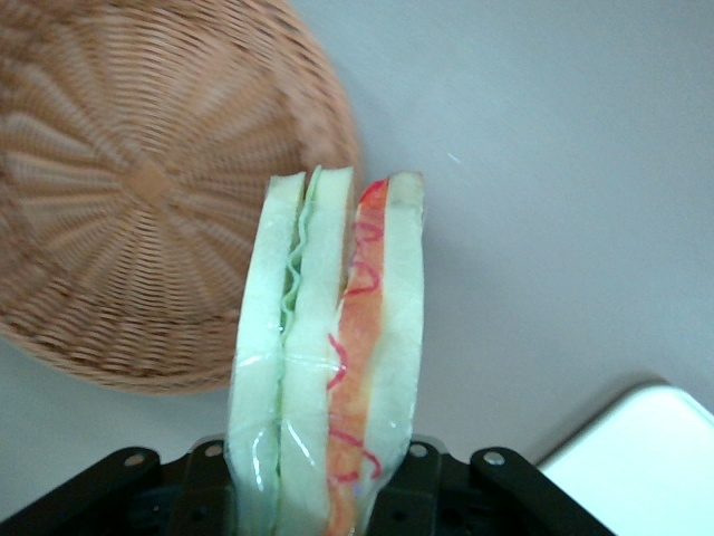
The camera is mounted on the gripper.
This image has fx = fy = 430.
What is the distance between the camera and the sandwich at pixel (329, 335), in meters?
Roughly 0.108 m
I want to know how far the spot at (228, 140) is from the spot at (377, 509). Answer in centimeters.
Roughly 26.8 cm
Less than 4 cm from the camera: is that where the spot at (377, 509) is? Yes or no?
No
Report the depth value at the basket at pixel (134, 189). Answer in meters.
Roughly 0.310 m
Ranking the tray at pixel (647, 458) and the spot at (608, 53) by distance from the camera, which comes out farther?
The tray at pixel (647, 458)
